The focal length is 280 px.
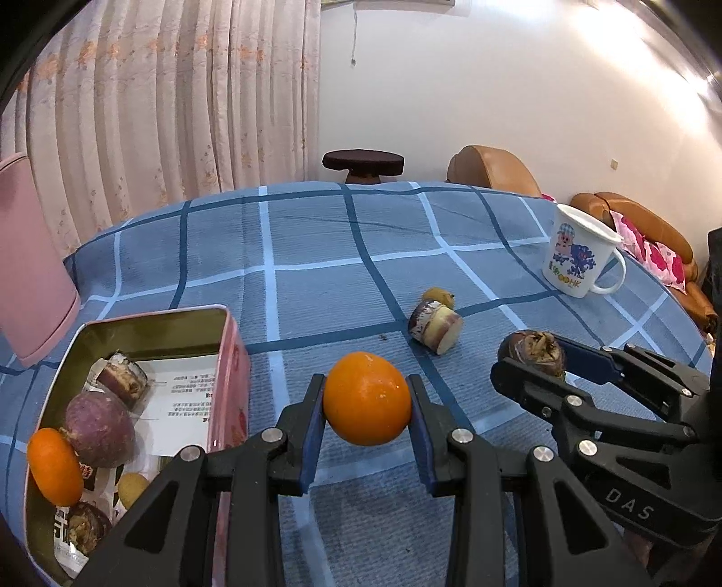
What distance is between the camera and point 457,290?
26.9 cm

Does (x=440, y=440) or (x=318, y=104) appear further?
(x=318, y=104)

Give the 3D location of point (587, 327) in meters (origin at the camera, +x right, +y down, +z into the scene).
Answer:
(0.252, 0.018, 0.239)

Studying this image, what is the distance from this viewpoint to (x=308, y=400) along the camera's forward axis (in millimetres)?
98

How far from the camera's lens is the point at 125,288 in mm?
245

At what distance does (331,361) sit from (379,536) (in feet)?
0.398

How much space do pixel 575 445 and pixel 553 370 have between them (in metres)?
0.058

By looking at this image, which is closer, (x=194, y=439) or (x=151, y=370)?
(x=194, y=439)

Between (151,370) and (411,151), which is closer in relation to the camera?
(151,370)

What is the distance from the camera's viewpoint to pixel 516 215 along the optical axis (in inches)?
14.89

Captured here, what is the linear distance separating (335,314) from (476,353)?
0.393 ft

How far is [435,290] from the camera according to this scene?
23.2 centimetres

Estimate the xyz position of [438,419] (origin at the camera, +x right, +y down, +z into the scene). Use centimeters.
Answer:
(2.6, 3.7, 8.7)

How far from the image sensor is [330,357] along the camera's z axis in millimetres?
197

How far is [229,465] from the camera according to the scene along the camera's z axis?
66mm

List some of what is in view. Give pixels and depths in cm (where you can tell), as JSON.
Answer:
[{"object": "purple round fruit", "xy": [99, 429]}, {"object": "pink tin", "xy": [235, 361], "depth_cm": 14.9}, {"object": "checked tablecloth", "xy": [316, 271], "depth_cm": 27.9}, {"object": "orange", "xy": [367, 398], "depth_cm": 9.5}, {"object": "small yellowish fruit", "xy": [133, 488]}]

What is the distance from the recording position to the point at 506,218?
1.215 ft

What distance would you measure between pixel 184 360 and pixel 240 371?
0.210ft
